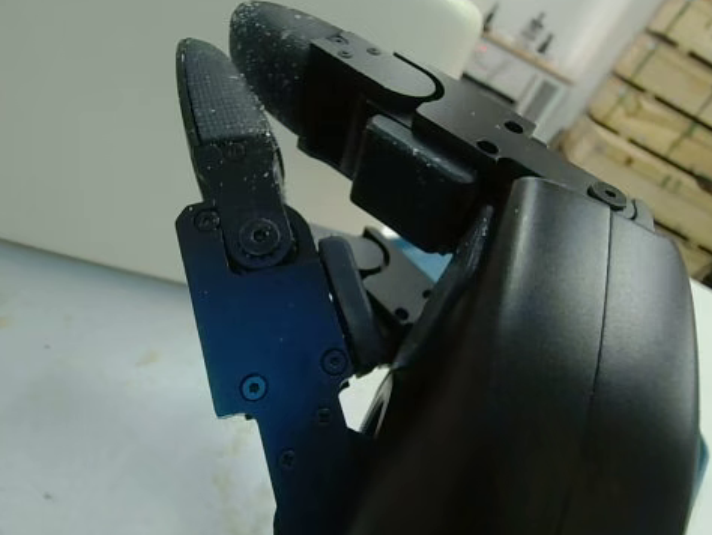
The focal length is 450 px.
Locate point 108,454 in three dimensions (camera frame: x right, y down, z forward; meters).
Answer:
(-0.084, 0.064, 0.155)

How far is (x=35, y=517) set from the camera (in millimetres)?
134

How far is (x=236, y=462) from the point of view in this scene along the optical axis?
169 mm

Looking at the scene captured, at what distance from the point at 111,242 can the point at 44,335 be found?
5.1 centimetres

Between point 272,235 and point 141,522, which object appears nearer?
point 272,235

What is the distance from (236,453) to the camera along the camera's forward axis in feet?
0.561

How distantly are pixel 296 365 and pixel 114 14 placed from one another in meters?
0.151

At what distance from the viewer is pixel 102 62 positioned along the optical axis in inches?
6.60

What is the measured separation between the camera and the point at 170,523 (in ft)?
0.478

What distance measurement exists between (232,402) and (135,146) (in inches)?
5.88

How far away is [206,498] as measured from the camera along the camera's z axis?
15.6 cm

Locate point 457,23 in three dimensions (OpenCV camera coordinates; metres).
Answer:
(0.037, -0.089, 0.165)

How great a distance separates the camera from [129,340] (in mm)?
191

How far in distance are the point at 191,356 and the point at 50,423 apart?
55 mm

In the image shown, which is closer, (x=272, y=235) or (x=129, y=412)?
(x=272, y=235)

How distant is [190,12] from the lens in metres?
0.160

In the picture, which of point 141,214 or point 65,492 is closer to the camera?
point 65,492

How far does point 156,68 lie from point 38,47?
0.039 m

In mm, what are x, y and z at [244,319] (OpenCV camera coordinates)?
(-18, 9, 75)

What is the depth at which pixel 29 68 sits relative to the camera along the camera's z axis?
166 millimetres

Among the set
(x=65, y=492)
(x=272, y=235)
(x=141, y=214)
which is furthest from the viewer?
(x=141, y=214)

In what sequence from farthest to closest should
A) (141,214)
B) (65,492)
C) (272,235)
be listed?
(141,214)
(65,492)
(272,235)

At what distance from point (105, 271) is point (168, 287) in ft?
0.093
